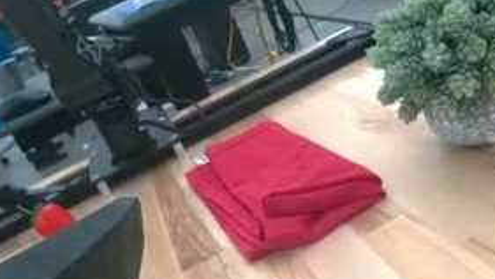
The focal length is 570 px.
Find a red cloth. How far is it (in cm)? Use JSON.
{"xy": [309, 188], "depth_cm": 46.9}
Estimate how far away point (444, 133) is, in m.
0.47
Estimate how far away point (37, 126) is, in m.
1.06
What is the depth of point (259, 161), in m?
0.61
